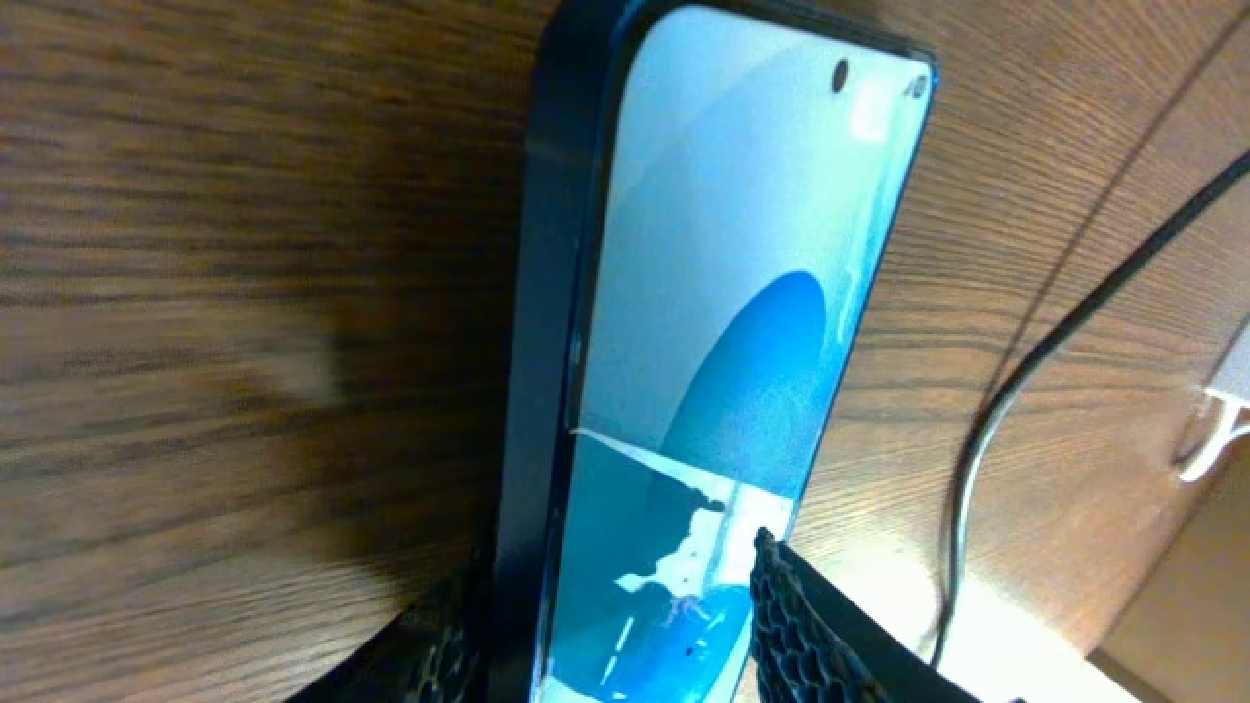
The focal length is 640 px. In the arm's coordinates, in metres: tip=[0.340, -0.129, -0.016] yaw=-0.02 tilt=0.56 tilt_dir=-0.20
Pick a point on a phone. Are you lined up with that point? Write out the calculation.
Phone: pixel (717, 172)
Going straight down, the gripper lands at: (620, 576)
Error right in the image ≈ 0.009 m
Error up in the image ≈ 0.060 m
Image right, in the arm's axes = (cos(yaw), sin(yaw)) = (cos(-0.02), sin(-0.02)) = (1.000, -0.020)
Image up, in the arm's axes = (-sin(yaw), cos(yaw)) = (0.020, 1.000)
Move = error right × image right + error up × image up = 0.009 × (1.000, -0.020) + 0.060 × (0.020, 1.000) = (0.010, 0.060) m
New position = tip + move = (0.340, -0.129) + (0.010, 0.060) = (0.350, -0.069) m
Distance to move = √(0.010² + 0.060²) = 0.061 m
Lined up (within 0.02 m)? 0.061 ≥ 0.02, so no
